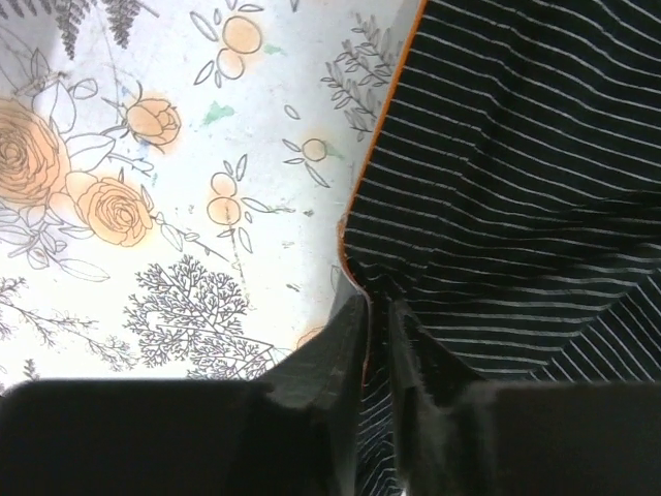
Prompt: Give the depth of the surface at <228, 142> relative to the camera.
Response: It's roughly 16.5 centimeters from the lens.

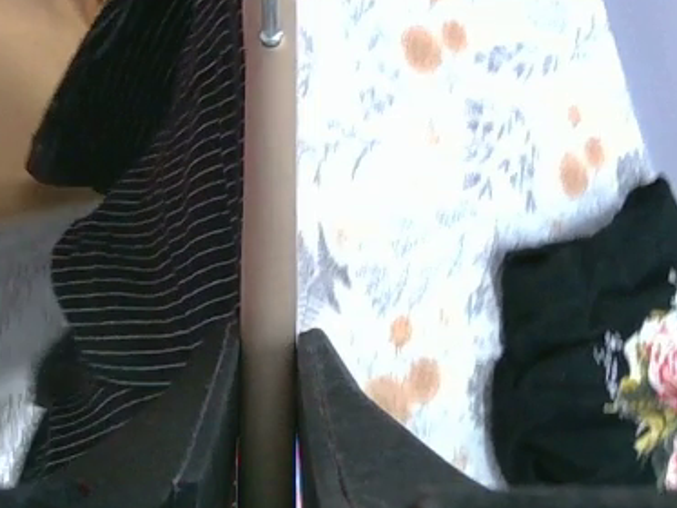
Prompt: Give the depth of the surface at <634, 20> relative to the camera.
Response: It's roughly 75.7 centimeters from the lens.

